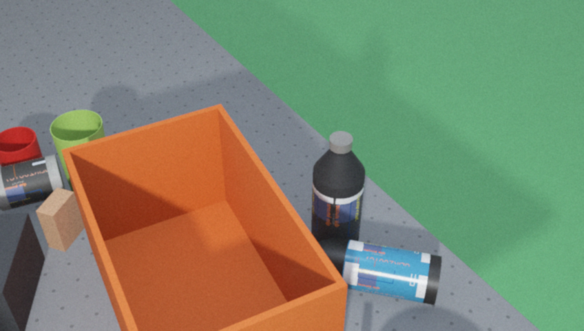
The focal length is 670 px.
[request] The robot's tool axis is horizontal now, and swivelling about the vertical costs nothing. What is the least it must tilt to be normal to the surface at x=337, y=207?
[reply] Roughly 0 degrees
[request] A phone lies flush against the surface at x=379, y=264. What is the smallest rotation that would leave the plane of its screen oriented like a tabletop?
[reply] Roughly 27 degrees
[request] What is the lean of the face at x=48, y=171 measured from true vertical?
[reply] Roughly 57 degrees
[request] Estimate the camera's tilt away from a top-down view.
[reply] Roughly 48 degrees
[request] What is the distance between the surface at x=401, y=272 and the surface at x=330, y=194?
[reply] Roughly 135 mm
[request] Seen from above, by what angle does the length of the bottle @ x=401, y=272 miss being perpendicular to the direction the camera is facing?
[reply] Roughly 13 degrees
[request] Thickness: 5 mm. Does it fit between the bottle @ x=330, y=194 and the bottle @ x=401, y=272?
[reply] Yes
